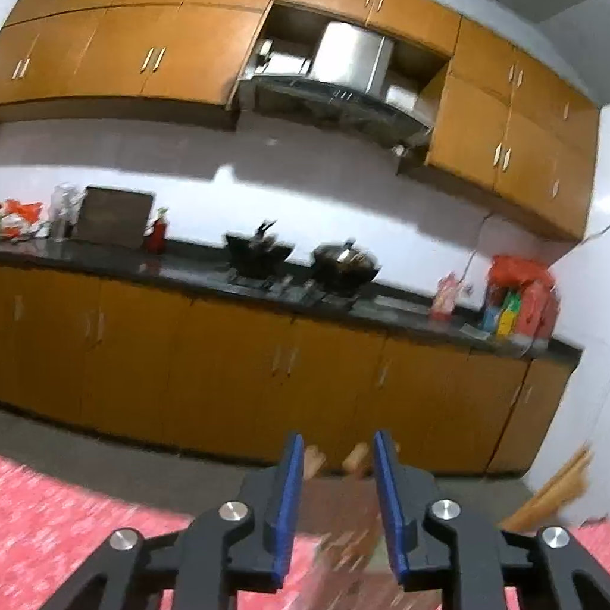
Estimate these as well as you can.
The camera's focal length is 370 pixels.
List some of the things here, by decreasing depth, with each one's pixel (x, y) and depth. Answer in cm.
wooden cabinet: [537, 401]; 171.5 cm
wooden cabinet: [462, 436]; 167.2 cm
wooden cabinet: [408, 391]; 152.0 cm
wooden cabinet: [468, 134]; 141.9 cm
wooden cabinet: [324, 369]; 140.6 cm
wooden cabinet: [226, 360]; 131.2 cm
wooden cabinet: [134, 329]; 119.4 cm
range hood: [347, 85]; 117.6 cm
wooden cabinet: [55, 312]; 109.2 cm

